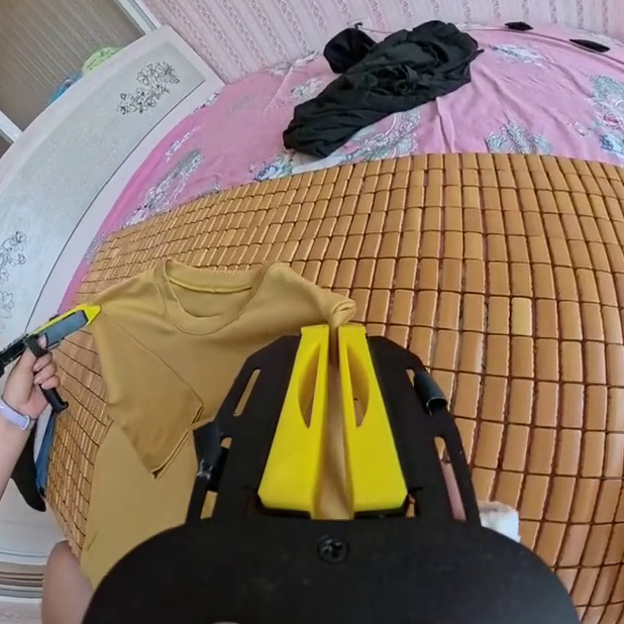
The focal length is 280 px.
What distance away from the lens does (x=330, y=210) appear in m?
0.407

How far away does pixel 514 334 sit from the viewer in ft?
0.731

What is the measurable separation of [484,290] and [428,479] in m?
0.253

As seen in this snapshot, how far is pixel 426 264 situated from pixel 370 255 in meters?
0.070

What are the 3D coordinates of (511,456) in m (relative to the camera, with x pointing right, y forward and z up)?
(0.166, 0.180, -0.120)

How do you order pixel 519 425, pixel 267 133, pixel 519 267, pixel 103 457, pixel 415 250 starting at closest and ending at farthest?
pixel 519 425
pixel 519 267
pixel 415 250
pixel 103 457
pixel 267 133

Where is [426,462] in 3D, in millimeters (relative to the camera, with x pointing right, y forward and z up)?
(28, 60, -37)

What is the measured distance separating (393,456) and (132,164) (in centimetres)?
143.0

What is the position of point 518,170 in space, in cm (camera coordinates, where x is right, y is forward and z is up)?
(27.8, 29.6, 20.0)

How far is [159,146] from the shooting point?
1.089 metres

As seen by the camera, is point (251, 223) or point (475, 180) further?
point (251, 223)

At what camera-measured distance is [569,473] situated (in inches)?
5.79

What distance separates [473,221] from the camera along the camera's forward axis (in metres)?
0.294

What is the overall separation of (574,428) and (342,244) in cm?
32.9

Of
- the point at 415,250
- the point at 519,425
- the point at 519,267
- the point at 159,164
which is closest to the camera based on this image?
the point at 519,425

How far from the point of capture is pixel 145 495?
12.20 inches

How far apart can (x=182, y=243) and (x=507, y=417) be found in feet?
2.047

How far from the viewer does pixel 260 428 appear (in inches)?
2.89

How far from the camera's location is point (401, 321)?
0.918 feet

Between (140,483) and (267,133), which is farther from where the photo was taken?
(267,133)

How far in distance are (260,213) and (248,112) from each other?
632mm

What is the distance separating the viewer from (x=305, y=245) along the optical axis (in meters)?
0.392
